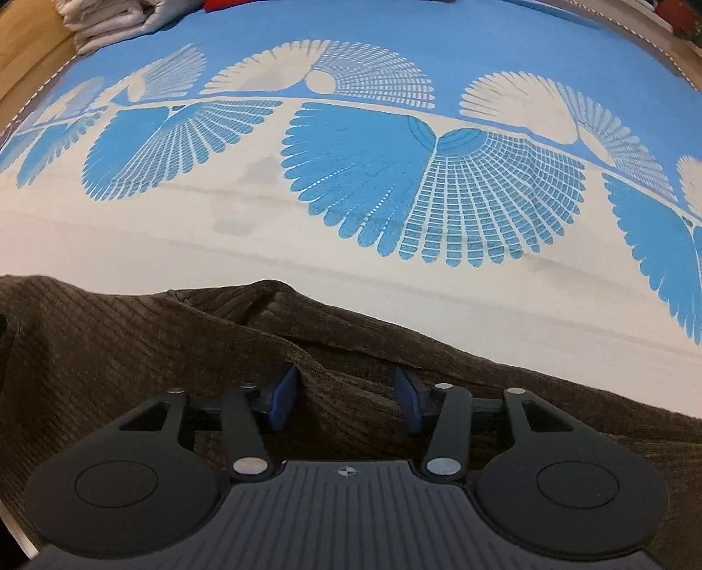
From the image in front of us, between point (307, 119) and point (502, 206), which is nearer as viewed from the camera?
point (502, 206)

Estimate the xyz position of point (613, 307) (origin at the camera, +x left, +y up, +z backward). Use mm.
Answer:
(-206, -8, -199)

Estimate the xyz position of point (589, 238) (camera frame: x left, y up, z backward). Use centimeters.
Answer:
(-20.2, 5.0, -22.3)

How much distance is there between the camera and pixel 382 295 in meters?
0.212

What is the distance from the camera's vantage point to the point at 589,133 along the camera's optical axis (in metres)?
0.275

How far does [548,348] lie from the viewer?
19.2 cm

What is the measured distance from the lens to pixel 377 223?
9.23 inches

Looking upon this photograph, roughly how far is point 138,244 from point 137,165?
0.118 metres

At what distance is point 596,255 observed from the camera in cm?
21.7

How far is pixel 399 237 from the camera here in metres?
0.229

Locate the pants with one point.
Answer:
(131, 350)

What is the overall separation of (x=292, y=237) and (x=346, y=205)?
0.157 feet

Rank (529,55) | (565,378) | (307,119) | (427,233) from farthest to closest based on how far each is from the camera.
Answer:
(529,55)
(307,119)
(427,233)
(565,378)

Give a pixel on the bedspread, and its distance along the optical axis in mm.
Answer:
(351, 153), 264 mm

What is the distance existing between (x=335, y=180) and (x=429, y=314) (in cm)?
13.1

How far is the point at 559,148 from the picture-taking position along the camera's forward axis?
0.865 ft

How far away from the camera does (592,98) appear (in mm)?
307

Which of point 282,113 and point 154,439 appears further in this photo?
point 282,113

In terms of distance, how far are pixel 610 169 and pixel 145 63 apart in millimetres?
759
